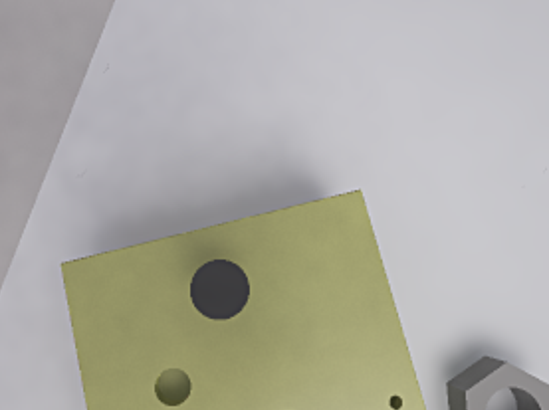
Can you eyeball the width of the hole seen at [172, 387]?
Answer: ~0.4in
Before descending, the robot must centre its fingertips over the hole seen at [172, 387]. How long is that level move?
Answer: ~1.3in
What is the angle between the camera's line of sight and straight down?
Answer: ~10°
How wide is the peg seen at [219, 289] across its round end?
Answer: ~0.6in
